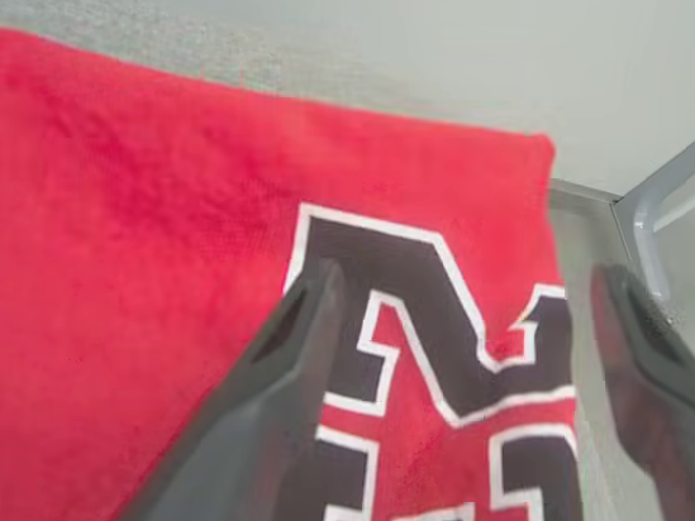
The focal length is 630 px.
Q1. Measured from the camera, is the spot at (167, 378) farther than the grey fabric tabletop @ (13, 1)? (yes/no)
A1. No.

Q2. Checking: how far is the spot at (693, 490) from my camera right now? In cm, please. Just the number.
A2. 6.5

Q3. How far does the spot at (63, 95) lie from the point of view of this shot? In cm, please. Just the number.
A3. 14.8

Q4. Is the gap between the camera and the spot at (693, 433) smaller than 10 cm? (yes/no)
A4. Yes.

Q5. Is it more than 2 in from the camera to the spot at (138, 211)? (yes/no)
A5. Yes.

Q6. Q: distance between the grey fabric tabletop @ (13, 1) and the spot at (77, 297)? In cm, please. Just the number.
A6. 12.0

